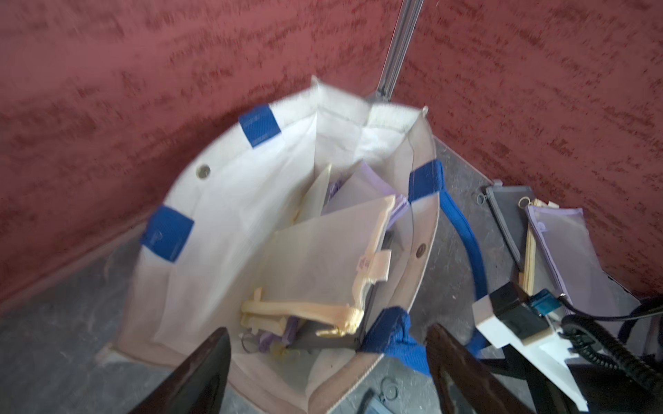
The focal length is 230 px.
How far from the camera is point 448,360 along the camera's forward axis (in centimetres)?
7.9

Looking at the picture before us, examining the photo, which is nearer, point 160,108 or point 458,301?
point 160,108

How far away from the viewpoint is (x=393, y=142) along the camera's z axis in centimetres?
29.8

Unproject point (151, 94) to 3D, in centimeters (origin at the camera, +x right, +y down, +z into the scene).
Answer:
(-22.9, -13.4, 29.9)

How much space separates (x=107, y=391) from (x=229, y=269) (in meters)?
0.23

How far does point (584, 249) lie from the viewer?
0.46m

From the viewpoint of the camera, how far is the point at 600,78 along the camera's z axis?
14.84 inches

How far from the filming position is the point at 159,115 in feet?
1.06

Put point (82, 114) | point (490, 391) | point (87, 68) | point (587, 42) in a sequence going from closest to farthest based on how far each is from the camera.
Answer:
1. point (490, 391)
2. point (87, 68)
3. point (82, 114)
4. point (587, 42)

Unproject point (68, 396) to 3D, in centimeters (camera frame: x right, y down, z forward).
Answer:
(-33.5, 23.0, 29.8)

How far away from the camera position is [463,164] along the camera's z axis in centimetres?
55.7

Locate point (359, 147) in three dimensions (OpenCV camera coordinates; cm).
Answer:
(4.0, -7.1, 30.4)

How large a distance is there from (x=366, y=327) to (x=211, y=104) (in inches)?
14.48

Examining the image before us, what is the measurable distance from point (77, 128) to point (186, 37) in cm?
16.2

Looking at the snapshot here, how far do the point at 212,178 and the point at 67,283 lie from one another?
0.33m

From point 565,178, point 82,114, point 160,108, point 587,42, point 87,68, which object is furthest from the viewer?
point 565,178

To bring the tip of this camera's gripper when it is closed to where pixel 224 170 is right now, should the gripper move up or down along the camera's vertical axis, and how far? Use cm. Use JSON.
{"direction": "up", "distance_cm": 8.6}

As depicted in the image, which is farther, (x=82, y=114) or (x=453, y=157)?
(x=453, y=157)

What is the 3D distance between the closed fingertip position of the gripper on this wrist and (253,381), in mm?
109

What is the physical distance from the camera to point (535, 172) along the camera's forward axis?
51.9 cm

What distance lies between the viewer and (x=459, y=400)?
0.260 ft

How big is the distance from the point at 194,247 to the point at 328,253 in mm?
130

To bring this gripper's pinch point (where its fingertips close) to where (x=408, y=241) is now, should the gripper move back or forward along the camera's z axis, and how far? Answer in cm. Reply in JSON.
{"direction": "forward", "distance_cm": 12.8}

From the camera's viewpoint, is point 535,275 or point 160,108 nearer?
point 160,108

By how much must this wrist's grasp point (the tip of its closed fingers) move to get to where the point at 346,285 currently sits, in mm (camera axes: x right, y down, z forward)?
(14, 11, 96)

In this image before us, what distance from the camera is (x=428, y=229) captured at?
0.21 metres

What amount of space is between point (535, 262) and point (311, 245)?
1.470 ft
